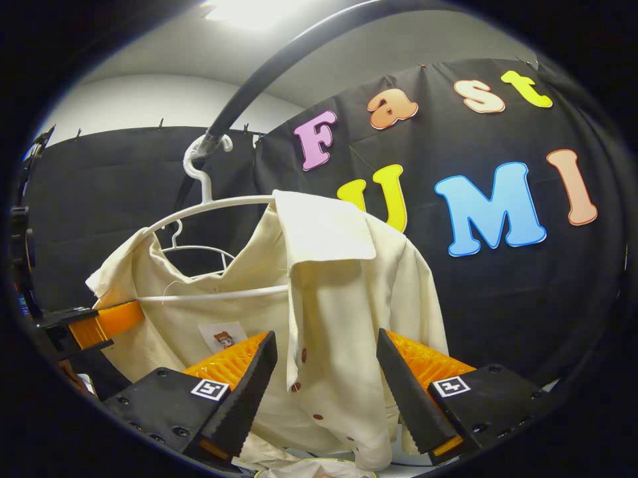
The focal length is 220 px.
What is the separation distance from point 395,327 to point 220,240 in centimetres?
120.8

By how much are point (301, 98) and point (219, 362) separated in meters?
2.635

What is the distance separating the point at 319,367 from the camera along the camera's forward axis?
0.555 ft

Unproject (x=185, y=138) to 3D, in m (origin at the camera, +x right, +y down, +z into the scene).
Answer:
(-0.801, -0.686, 0.956)

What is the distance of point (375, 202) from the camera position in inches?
30.10

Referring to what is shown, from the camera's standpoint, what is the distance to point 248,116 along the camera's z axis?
177.5cm

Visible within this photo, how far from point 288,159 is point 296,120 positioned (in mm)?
280

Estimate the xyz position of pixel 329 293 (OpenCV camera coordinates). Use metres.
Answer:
(0.009, 0.049, 0.163)

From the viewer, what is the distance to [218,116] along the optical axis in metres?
0.144

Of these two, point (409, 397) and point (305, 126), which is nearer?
point (409, 397)

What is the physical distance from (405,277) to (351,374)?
0.373ft

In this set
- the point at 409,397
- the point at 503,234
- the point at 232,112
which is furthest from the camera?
the point at 503,234

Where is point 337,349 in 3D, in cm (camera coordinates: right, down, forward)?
(1.5, 10.6, 15.7)

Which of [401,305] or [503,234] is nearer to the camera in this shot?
[401,305]

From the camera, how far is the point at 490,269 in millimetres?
510

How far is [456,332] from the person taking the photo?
0.572 meters

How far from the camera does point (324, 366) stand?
0.164 meters

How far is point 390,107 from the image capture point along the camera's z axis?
690mm

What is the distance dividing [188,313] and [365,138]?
0.879 metres

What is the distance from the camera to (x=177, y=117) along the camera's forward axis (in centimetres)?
139.5

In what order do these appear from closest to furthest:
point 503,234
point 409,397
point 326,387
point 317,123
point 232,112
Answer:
point 409,397 → point 232,112 → point 326,387 → point 503,234 → point 317,123

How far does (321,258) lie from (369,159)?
0.758 m

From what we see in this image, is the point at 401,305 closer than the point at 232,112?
No
